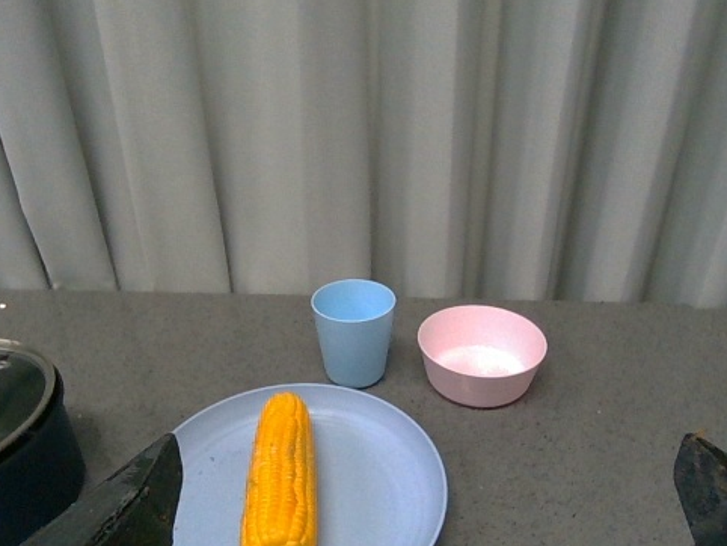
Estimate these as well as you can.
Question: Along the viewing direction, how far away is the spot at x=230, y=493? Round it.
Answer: 44 cm.

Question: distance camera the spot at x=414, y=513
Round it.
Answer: 42 cm.

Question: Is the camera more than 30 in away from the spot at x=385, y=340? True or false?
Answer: False.

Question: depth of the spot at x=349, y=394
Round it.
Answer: 52 cm.

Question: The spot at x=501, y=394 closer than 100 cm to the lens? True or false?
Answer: True.

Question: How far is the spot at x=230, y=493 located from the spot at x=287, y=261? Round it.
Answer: 33 cm.

